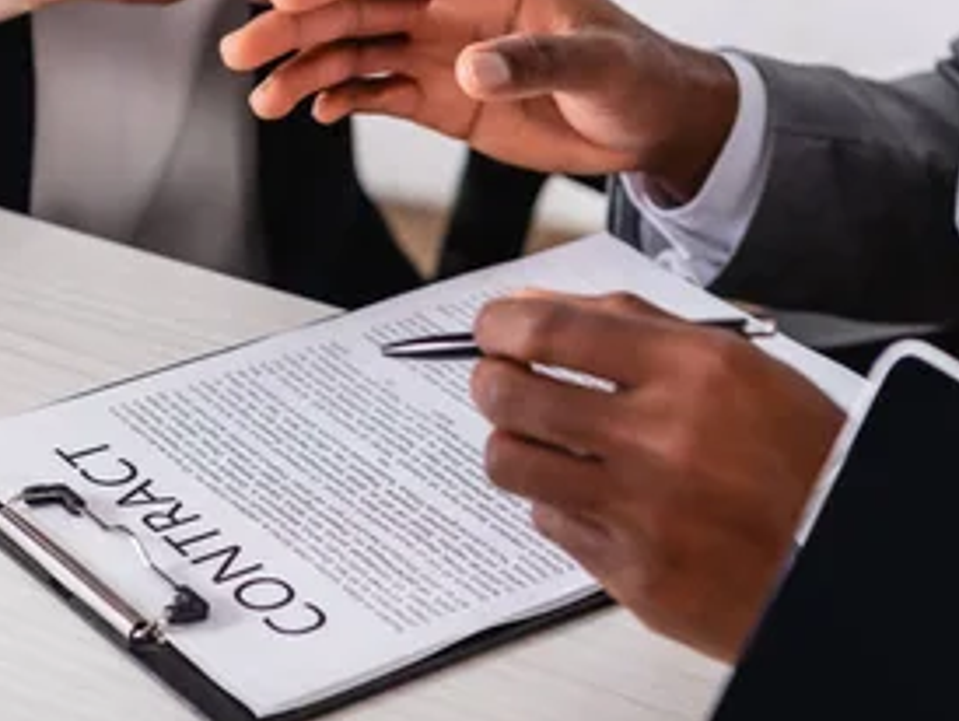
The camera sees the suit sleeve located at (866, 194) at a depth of 133.5 centimetres.
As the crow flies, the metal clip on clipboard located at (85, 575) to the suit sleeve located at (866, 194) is 42.7 centimetres.
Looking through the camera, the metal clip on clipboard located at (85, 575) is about 103.6 centimetres away.
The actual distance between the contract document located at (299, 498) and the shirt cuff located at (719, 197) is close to 29.0 centimetres.
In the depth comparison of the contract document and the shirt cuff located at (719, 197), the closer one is the contract document.
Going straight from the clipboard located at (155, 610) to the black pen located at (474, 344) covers 18.5 centimetres.
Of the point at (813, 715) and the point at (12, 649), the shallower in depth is the point at (813, 715).
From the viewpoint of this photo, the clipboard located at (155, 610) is 102.9 centimetres away.
